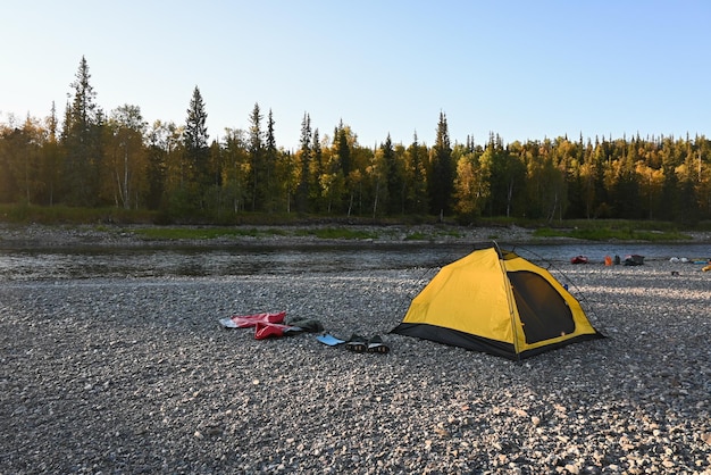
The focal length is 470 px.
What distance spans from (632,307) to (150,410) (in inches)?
535

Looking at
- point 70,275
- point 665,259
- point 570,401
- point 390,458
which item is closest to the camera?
point 390,458

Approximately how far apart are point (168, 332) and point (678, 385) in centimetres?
1002

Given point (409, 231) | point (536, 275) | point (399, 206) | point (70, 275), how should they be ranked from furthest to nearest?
point (399, 206)
point (409, 231)
point (70, 275)
point (536, 275)

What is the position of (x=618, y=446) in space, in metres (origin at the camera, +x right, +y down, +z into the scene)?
(3.10, 2.46, 5.51)

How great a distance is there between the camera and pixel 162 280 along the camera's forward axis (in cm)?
2134

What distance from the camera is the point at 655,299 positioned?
51.2 ft

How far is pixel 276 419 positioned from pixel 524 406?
11.4 ft

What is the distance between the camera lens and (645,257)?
3775 cm

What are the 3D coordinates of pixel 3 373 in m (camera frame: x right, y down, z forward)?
(-5.95, 2.30, 7.91)

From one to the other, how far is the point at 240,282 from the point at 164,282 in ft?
11.2

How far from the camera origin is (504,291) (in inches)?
373

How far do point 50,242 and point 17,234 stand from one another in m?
5.91

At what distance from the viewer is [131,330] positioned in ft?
35.9

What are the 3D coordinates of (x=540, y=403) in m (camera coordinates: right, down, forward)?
(2.66, 2.40, 6.73)

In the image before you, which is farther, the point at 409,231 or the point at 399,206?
the point at 399,206

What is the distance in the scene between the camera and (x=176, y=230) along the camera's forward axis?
50875 mm

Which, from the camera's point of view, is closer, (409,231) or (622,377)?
(622,377)

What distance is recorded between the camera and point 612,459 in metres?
5.21

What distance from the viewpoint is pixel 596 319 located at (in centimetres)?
1238

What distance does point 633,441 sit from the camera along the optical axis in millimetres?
5625

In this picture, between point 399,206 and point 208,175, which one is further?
point 399,206

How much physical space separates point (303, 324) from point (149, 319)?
426 centimetres
